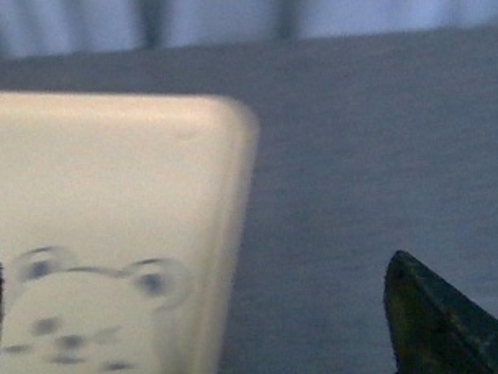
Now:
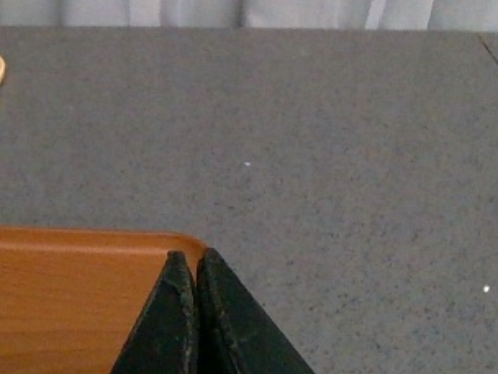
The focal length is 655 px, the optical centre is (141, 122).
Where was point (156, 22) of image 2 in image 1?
[435, 23]
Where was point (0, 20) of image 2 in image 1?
[207, 37]
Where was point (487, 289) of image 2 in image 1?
out of view
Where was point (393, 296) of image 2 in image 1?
out of view
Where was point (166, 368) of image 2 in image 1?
on the gripper
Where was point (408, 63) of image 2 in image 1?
out of view
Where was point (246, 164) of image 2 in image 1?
out of view
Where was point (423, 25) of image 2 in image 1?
out of view
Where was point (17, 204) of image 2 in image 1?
out of view
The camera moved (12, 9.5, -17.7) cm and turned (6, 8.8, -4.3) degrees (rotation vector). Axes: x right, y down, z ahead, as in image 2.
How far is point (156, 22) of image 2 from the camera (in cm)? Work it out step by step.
In image 1: (435, 23)
Lens distortion: small
With the camera's turn undone = (435, 23) rotated by (-6, -8.8, 4.3) degrees = (323, 113)
Parallax in x = 323 - 156 = 167 px
Pixels from centre = 323 - 141 = 182 px
Depth = (focal length * move right - pixels from centre * move ahead) / parallax = (655 * 12 - 182 * (-17.7)) / 167 = (7860 - (-3221.4)) / 167 = 11081.4 / 167 = 66.4 cm
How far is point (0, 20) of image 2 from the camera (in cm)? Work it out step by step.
In image 1: (207, 37)
Lens distortion: small
With the camera's turn undone = (207, 37) rotated by (-6, -8.8, 4.3) degrees = (110, 108)
Parallax in x = 110 - 0 = 110 px
Pixels from centre = 110 - 141 = -31 px
Depth = (focal length * move right - pixels from centre * move ahead) / parallax = (655 * 12 - (-31) * (-17.7)) / 110 = (7860 - 548.7) / 110 = 7311.3 / 110 = 66.5 cm
